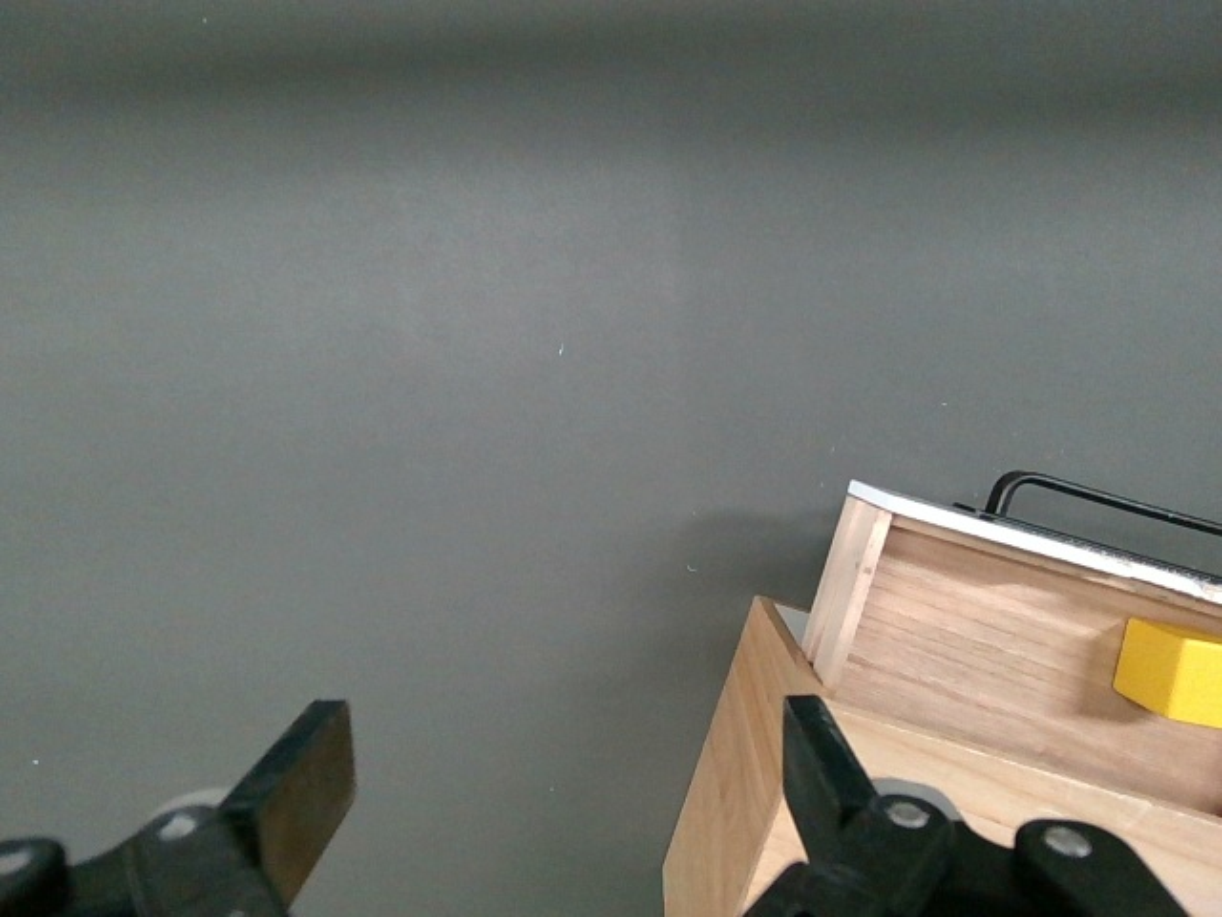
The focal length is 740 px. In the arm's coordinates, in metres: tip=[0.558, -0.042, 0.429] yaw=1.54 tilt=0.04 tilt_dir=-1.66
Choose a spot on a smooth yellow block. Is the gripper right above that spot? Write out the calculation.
Smooth yellow block: at (1169, 669)
Where the gripper would land: (625, 497)
Offset right in the picture ≈ 0.328 m
Offset up in the picture ≈ -0.087 m
Picture right, in the arm's axes = (cos(yaw), sin(yaw)) = (cos(1.54), sin(1.54)) = (0.031, 1.000)
Picture up, in the arm's axes = (-sin(yaw), cos(yaw)) = (-1.000, 0.031)
Move = offset right · picture right + offset up · picture up = 0.328 · (0.031, 1.000) + (-0.087) · (-1.000, 0.031) = (0.097, 0.325) m
Target = tip + move = (0.558, -0.042) + (0.097, 0.325) = (0.655, 0.283) m
Length of the move = √(0.097² + 0.325²) = 0.339 m
Lined up (within 0.02 m)? 0.339 ≥ 0.02, so no
